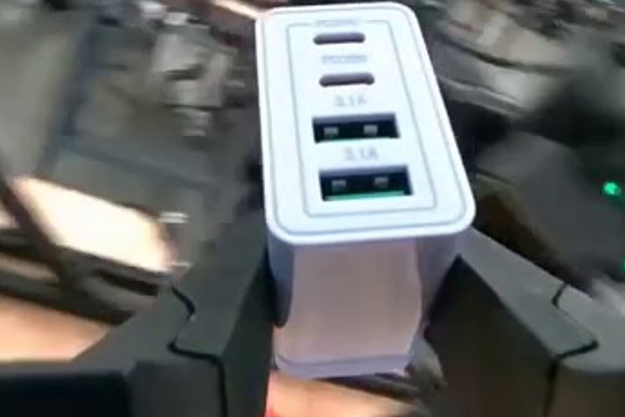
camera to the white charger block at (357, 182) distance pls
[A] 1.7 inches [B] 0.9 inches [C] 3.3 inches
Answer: C
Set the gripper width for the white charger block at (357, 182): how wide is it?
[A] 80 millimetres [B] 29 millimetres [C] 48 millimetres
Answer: B
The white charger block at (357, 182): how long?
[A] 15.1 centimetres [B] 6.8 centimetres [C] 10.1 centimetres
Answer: B
